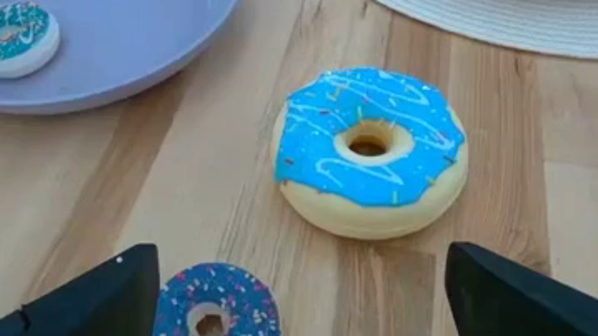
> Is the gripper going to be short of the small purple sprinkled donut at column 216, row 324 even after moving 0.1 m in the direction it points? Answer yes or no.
no
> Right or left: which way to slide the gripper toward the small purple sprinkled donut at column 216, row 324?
left
